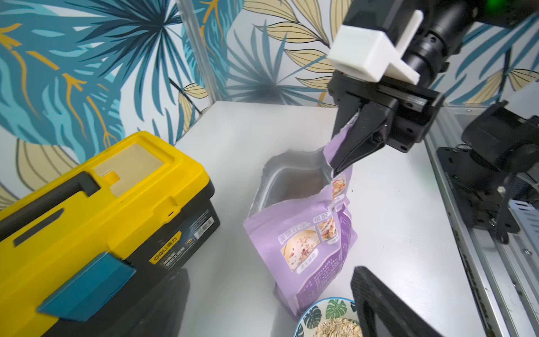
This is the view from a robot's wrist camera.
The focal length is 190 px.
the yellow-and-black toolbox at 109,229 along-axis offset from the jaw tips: 4.0 inches.
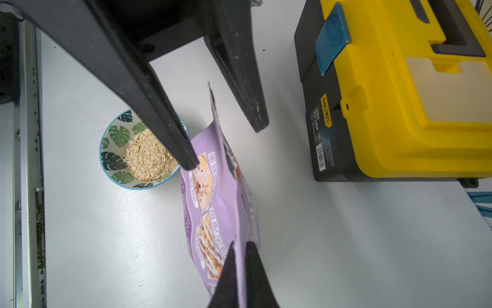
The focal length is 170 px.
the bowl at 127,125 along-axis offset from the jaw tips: 7.7 inches.
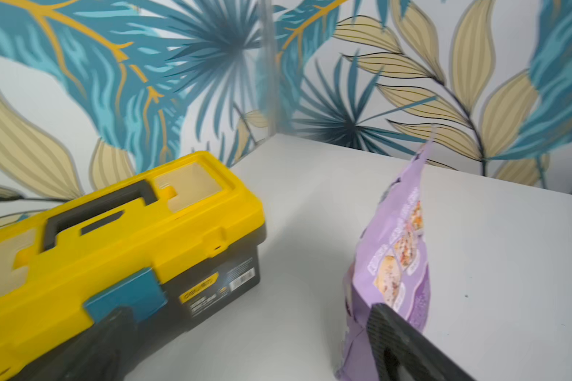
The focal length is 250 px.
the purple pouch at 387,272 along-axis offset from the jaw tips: 3.6 inches.
